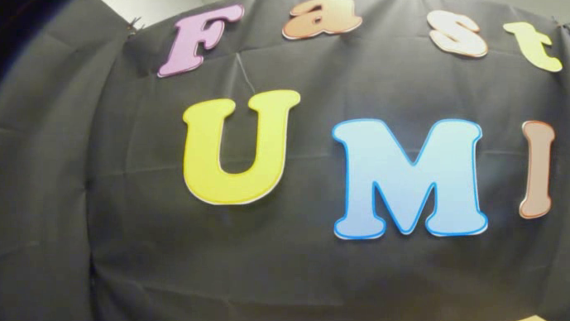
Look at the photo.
What is the distance between the point at 382,130 and the point at 287,183, measured point to point? Answer in mm.
Answer: 296 mm
What's the additional depth of the point at 206,156 compared with the point at 397,127? Answer in mm.
Answer: 145 mm
What's the distance to the point at 382,130 from the camera position? Answer in mm.
Answer: 658 mm
